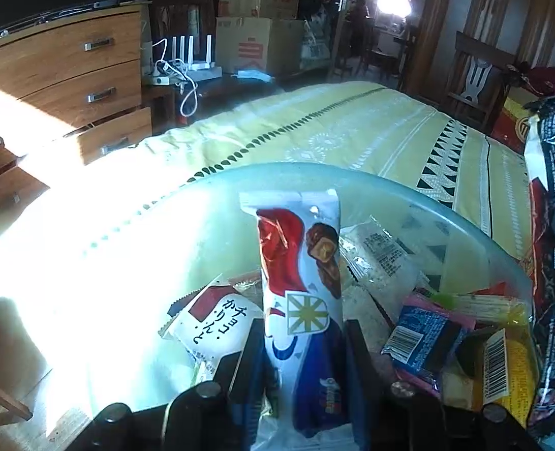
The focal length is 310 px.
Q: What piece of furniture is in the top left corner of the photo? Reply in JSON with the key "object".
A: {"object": "wooden chest of drawers"}
Q: How much distance separates the camera from the surface at (x=388, y=59) in mm? Use a full sentence.
A: The distance between the lens and the surface at (x=388, y=59) is 1983 mm.
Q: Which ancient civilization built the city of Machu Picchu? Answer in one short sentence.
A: Machu Picchu was built by the Inca.
Q: Relative to the camera, is the pale green bowl at (x=468, y=233) nearer than the surface at (x=369, y=109)? (Y/N)
A: Y.
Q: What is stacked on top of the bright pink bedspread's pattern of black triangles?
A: The bedspread is pale yellow-green, not pink.
Q: Distance from camera to the yellow patterned cover at (x=407, y=131) minus distance to the surface at (x=227, y=316): what is it in mm? Use a full sentence.
A: The extra depth of the yellow patterned cover at (x=407, y=131) over the surface at (x=227, y=316) is 621 mm.
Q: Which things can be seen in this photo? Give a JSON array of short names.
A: ["wooden chest of drawers", "white router with antennas", "white cable", "cardboard box", "wooden chair", "patterned bedspread", "translucent bowl", "snack packets", "black gripper fingers"]
